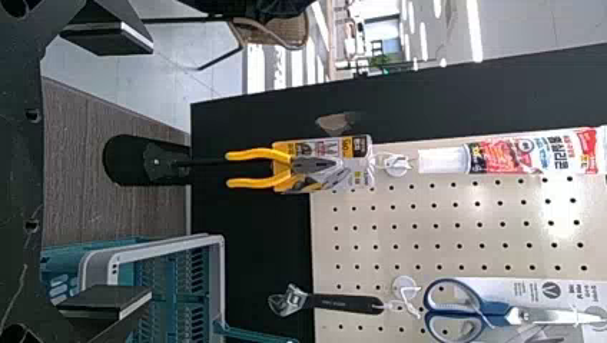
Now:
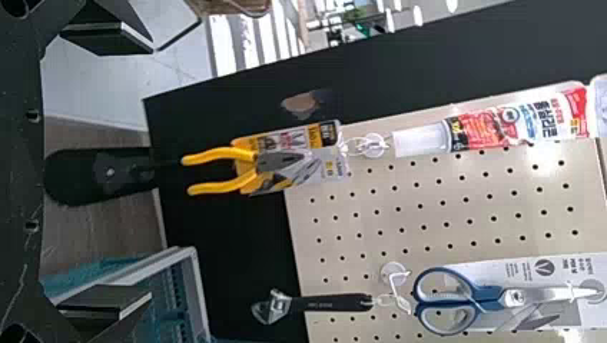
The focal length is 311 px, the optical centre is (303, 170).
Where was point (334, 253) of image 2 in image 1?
[349, 261]
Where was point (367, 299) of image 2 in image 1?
[378, 303]
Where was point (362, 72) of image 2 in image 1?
[393, 101]
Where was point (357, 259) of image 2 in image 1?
[371, 269]
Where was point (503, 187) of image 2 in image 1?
[516, 217]
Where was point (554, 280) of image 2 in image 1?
[560, 303]
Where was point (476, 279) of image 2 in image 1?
[484, 294]
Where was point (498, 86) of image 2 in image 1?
[517, 126]
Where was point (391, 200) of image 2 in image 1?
[409, 217]
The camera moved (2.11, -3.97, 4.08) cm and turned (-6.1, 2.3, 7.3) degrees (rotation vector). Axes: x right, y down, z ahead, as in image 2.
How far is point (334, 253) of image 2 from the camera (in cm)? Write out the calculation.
In image 1: (349, 261)
Lens distortion: small
Corrected for the turn = (349, 261) rotated by (6.1, -2.3, -7.3) degrees = (344, 220)
Shift in y = 220 − 253 = -33 px
Pixels from centre = 220 − 170 = 50 px
Depth = (focal length × move down − pixels from centre × move ahead) ÷ shift = (311 × (-3.97) − 50 × 4.08) ÷ (-33) = (-1234.67 − 204) ÷ (-33) = -1438.67 ÷ (-33) = 43.6 cm
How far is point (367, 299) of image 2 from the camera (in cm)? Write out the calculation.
In image 1: (378, 303)
Lens distortion: small
Corrected for the turn = (378, 303) rotated by (6.1, -2.3, -7.3) degrees = (376, 255)
Shift in y = 255 − 299 = -44 px
Pixels from centre = 255 − 170 = 85 px
Depth = (focal length × move down − pixels from centre × move ahead) ÷ shift = (311 × (-3.97) − 85 × 4.08) ÷ (-44) = (-1234.67 − 346.8) ÷ (-44) = -1581.47 ÷ (-44) = 35.9 cm
